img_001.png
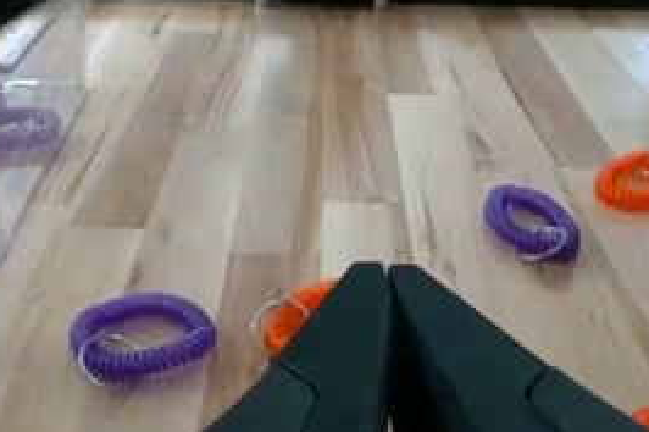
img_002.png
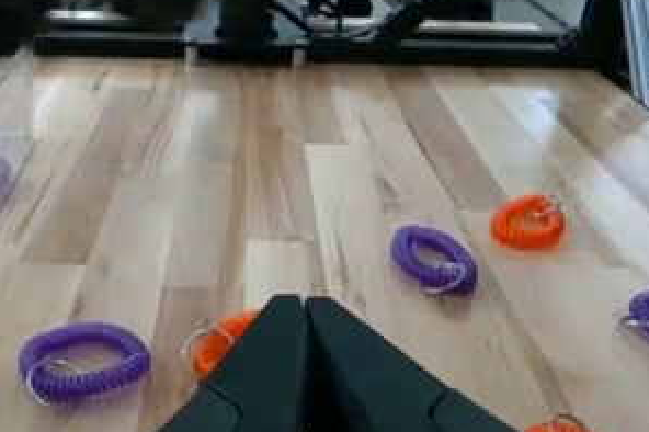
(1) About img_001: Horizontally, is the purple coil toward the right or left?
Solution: left
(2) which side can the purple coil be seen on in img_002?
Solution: left
